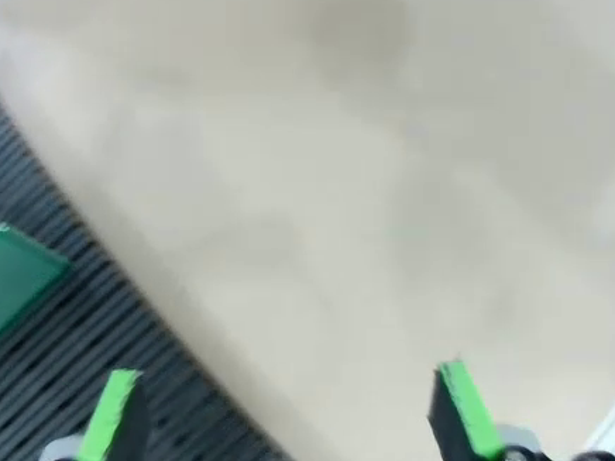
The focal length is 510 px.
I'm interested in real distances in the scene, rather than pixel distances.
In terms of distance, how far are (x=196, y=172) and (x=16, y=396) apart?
0.189 meters

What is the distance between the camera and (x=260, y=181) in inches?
13.09

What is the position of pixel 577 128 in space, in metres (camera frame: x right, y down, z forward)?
(0.215, -0.081, 0.364)

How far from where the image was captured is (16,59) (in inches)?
12.84

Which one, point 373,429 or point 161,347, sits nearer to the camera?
point 161,347

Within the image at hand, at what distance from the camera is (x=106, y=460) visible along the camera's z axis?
0.098 metres

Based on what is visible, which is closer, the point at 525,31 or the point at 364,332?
the point at 364,332

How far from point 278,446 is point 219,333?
0.083m

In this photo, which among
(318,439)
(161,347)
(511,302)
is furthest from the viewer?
(511,302)

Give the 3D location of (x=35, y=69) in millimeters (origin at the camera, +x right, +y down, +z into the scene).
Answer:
(-198, -119, 327)

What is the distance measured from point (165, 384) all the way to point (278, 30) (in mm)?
251

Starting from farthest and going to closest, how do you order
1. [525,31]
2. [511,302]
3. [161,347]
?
1. [525,31]
2. [511,302]
3. [161,347]

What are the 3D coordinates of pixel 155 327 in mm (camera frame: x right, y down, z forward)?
(-90, 58, 293)

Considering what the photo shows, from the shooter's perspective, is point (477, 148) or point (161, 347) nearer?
point (161, 347)

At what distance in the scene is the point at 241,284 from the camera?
1.059 feet

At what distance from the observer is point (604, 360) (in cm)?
34.5

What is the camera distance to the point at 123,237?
31.8cm

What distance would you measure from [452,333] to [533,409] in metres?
0.091

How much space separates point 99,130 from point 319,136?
0.151 meters

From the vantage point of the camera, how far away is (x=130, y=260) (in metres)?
0.317

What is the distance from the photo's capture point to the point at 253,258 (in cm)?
32.6

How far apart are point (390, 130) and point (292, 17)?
0.109 meters

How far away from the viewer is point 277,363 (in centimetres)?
31.9
